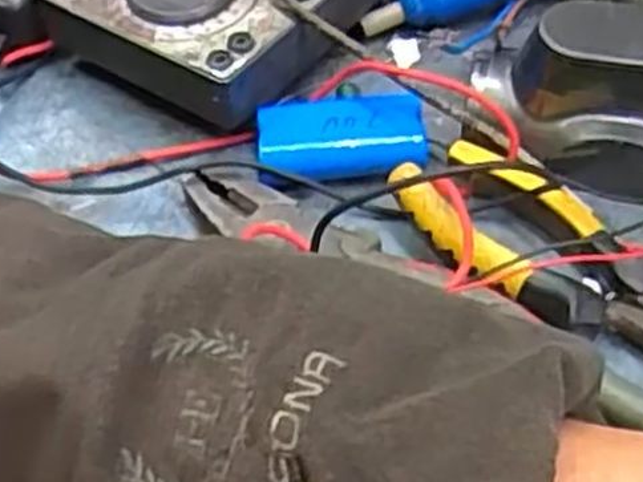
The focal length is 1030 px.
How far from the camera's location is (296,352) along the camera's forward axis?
24.7 centimetres

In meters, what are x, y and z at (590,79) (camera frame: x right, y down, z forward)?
(0.100, -0.061, 0.386)

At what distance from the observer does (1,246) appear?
0.977 feet

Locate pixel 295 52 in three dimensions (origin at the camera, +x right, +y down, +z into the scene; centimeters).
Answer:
(-1.1, -8.0, 43.1)

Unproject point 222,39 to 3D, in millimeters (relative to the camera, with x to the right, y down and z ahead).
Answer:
(-40, -82, 411)

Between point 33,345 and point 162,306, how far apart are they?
0.034m

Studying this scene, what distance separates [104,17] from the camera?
426mm

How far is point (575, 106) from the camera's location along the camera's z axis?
1.284 feet

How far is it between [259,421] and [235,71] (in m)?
0.193

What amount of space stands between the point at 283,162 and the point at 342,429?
0.638ft

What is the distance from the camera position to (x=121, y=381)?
257 mm

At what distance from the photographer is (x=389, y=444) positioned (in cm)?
22.5

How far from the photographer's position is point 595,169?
1.320ft

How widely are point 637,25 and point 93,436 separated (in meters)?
0.253

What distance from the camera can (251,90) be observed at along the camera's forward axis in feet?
1.337

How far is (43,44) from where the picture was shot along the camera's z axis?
46.1 centimetres

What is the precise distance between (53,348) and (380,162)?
176 millimetres
